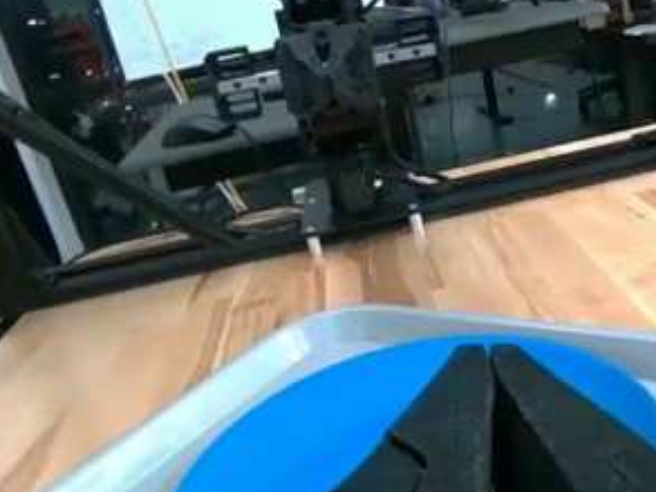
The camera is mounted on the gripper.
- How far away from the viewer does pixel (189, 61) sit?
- Estimated at 3199 mm.
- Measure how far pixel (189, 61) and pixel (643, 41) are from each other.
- About 1871 mm.
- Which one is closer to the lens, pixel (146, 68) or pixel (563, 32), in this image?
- Pixel (563, 32) is closest.
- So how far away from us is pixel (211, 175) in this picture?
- About 1108 mm.
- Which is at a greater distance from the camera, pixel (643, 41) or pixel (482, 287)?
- Looks like pixel (643, 41).
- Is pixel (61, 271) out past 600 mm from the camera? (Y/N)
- Y
